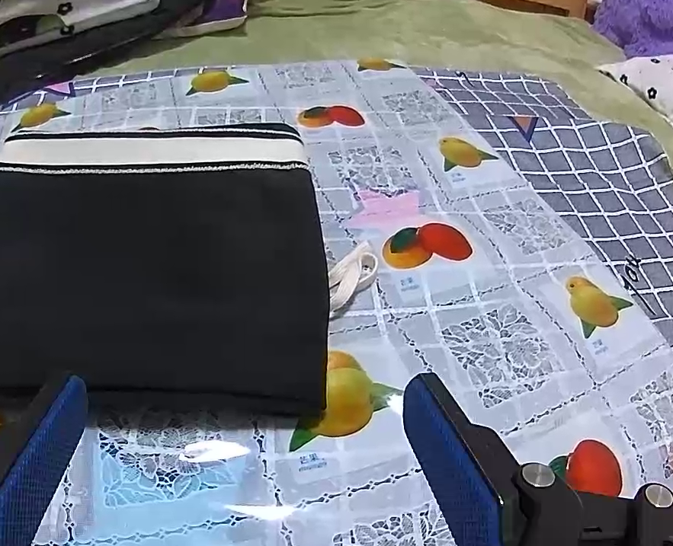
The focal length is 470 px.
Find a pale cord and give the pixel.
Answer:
[351, 272]

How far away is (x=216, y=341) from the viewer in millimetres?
273

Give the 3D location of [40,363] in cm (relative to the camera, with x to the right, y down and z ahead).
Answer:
(-17.5, 5.8, 23.8)

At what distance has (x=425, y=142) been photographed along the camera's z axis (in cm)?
53.6

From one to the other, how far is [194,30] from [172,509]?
79.3cm

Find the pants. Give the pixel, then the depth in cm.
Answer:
[130, 283], 29.1 cm

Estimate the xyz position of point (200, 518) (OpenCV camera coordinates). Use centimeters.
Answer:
(-6.9, 13.8, 22.9)

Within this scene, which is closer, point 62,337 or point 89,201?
point 62,337

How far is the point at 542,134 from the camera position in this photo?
1.865ft

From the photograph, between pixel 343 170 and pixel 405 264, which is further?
pixel 343 170

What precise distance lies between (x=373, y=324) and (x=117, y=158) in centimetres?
25.0

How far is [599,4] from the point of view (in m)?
1.094

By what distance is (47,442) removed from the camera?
0.254ft

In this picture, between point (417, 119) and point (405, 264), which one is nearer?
point (405, 264)

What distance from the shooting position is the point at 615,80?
874mm

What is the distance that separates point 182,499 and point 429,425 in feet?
0.639

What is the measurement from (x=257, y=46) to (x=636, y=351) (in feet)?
2.341

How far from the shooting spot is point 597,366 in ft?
1.062

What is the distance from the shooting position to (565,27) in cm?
108.0
